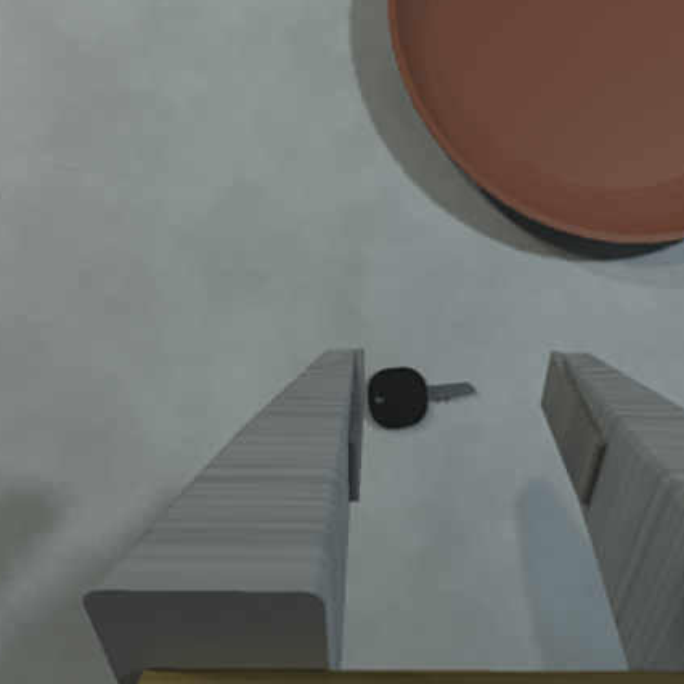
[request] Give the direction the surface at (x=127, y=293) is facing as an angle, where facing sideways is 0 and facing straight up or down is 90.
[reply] 90 degrees
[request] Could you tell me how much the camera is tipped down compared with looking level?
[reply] 88 degrees
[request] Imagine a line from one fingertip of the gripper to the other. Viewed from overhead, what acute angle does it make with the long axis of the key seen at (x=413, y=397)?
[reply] 6 degrees
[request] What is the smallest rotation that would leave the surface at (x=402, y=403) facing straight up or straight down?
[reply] 0 degrees
